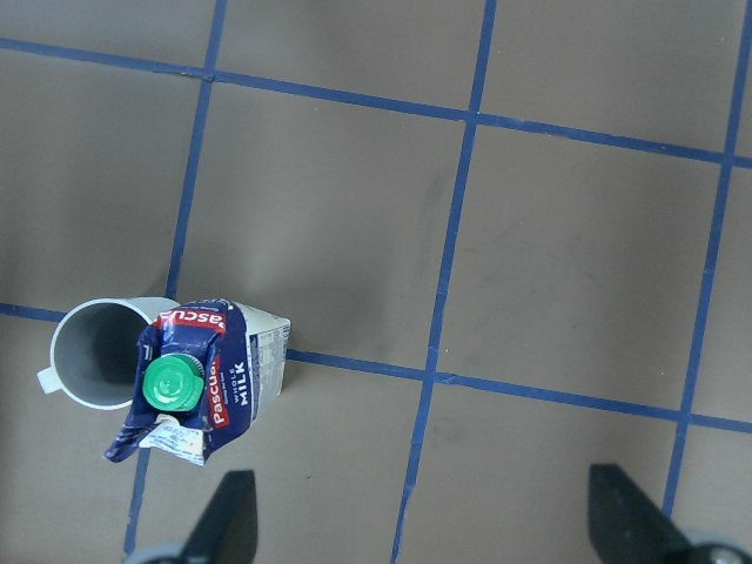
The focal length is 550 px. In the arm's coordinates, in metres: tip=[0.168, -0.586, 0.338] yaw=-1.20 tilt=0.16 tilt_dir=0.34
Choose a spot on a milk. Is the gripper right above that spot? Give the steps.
Milk: at (200, 383)
Going straight down, the gripper lands at: (392, 363)
Error right in the image ≈ -0.108 m
Error up in the image ≈ 0.011 m (measured parallel to the ground, though from here the point appears below the landing spot)
Image right, in the arm's axes = (cos(yaw), sin(yaw)) = (cos(-1.20), sin(-1.20)) = (0.362, -0.932)
Image up, in the arm's axes = (-sin(yaw), cos(yaw)) = (0.932, 0.362)
Move = error right * image right + error up * image up = -0.108 * (0.362, -0.932) + 0.011 * (0.932, 0.362) = (-0.029, 0.105) m
Target = tip + move = (0.168, -0.586) + (-0.029, 0.105) = (0.139, -0.481) m
Distance to move = sqrt((-0.029)^2 + 0.105^2) = 0.109 m
Lined up (within 0.02 m)? 0.109 >= 0.02, so no
